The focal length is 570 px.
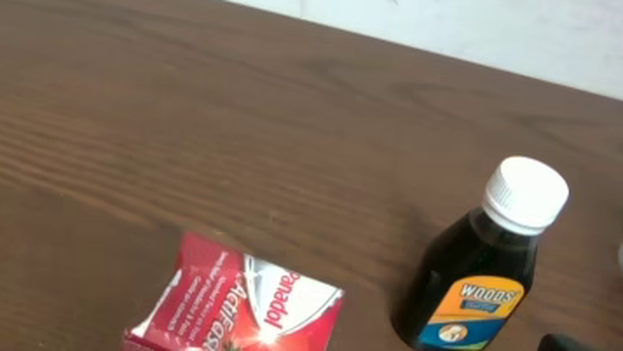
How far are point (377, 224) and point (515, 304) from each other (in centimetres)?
11.2

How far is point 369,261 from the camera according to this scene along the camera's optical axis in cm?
35.0

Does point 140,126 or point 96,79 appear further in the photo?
point 96,79

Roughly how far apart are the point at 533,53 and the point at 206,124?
0.37 meters

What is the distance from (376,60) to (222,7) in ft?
0.56

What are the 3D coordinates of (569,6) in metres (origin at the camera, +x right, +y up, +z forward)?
(0.247, 0.164, 0.574)

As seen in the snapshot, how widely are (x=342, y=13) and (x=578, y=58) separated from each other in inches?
9.55

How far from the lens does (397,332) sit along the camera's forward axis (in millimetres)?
313

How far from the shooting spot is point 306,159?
41.6cm

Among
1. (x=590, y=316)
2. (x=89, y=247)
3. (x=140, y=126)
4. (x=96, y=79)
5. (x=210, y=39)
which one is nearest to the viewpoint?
(x=89, y=247)

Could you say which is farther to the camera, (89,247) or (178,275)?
(89,247)

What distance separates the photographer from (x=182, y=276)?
0.26 m

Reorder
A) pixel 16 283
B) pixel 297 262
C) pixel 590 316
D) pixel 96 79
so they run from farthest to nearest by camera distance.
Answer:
1. pixel 96 79
2. pixel 590 316
3. pixel 297 262
4. pixel 16 283

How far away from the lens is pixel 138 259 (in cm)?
30.9

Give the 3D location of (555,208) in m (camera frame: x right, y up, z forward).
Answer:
(0.100, -0.014, 0.248)

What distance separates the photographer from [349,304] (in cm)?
32.0

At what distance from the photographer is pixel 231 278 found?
265 mm

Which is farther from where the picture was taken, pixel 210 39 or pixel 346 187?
pixel 210 39

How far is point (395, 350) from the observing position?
0.30m

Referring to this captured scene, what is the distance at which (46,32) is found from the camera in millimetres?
476

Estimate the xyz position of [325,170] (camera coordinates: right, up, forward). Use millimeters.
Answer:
(9, 4, 411)

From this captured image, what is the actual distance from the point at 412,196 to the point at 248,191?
0.12m

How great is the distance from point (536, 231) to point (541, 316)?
0.12m
